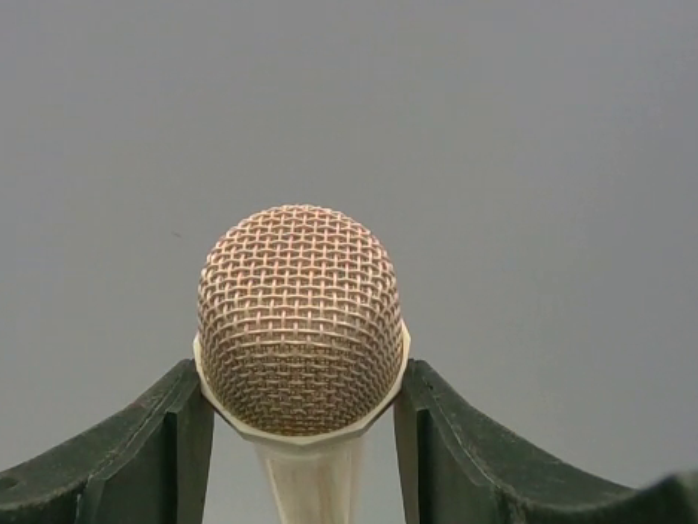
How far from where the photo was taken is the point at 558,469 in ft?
0.254

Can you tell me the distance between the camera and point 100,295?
561 millimetres

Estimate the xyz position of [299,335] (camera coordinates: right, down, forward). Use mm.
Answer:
(-9, 14, 112)

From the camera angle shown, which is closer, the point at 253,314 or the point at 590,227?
the point at 253,314

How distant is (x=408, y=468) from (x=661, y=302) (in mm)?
529

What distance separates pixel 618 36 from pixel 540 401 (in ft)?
1.136

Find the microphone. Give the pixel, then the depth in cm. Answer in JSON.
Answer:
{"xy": [301, 332], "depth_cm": 11.1}

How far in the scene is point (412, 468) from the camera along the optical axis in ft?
0.384

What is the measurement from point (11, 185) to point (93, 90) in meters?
0.121

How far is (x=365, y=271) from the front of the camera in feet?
0.397

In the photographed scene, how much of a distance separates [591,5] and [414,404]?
0.474 metres

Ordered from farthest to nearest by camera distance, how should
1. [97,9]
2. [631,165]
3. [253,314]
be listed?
[631,165] > [97,9] > [253,314]

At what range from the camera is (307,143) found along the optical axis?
515 mm

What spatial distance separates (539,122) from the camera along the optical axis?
1.677 feet

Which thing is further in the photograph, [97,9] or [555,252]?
[555,252]

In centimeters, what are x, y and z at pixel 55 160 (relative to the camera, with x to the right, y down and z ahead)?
(-26.3, -9.1, 51.9)

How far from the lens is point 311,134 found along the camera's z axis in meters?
0.513

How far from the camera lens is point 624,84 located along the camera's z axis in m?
0.502
